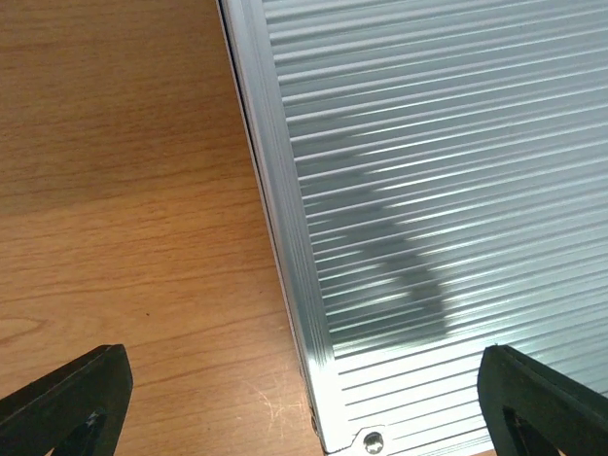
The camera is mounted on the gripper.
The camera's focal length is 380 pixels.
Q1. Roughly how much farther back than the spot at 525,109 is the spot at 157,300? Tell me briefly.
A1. About 5.8 cm further away.

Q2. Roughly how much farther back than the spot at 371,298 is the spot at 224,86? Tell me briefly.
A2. About 4.8 cm further away.

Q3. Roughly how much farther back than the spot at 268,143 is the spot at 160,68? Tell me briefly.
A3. About 5.4 cm further away.

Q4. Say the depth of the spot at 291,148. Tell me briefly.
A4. It's about 9.1 cm away.

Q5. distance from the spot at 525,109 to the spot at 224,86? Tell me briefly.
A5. roughly 10.5 cm

